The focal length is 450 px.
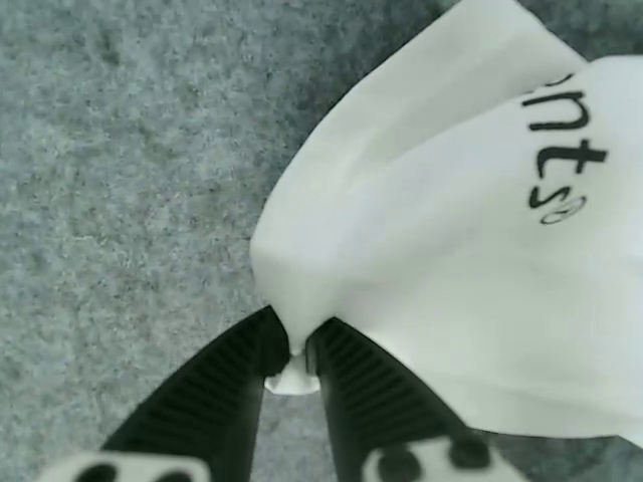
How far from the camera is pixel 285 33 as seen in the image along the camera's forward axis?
0.130 meters

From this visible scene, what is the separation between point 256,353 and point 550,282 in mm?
90

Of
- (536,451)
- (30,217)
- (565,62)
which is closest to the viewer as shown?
(565,62)

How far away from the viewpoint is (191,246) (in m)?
0.148

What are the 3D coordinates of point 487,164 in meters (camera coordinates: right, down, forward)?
(0.045, -0.021, 0.122)

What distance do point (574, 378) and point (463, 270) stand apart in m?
0.051

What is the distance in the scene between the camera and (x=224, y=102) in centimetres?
13.5

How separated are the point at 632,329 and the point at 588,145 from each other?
0.195 ft

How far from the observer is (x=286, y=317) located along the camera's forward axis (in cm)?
12.5

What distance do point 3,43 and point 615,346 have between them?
0.202 meters

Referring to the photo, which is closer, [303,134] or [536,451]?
[303,134]

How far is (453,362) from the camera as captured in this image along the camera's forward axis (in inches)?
5.77

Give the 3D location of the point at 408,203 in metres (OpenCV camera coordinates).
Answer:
(0.025, -0.011, 0.127)

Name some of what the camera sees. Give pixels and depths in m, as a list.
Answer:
- white shirt (452, 252): 0.134 m

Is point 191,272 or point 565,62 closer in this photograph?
point 565,62

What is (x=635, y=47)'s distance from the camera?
13.1 cm

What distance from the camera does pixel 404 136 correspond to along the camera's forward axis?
125 millimetres

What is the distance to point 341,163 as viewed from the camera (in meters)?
0.126
